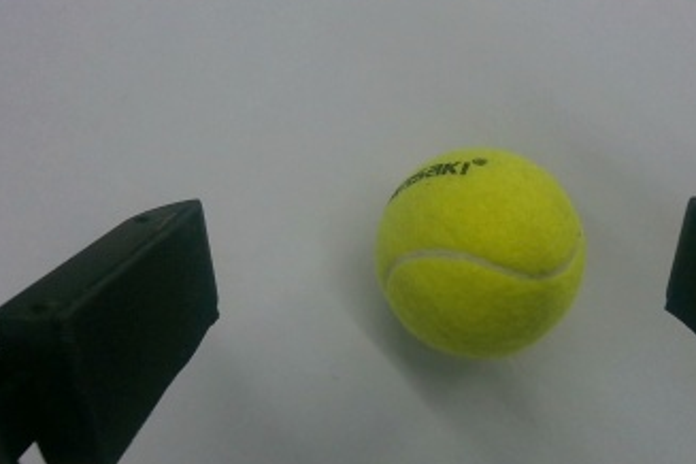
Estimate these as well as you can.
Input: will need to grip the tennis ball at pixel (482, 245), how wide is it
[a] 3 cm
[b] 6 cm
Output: b
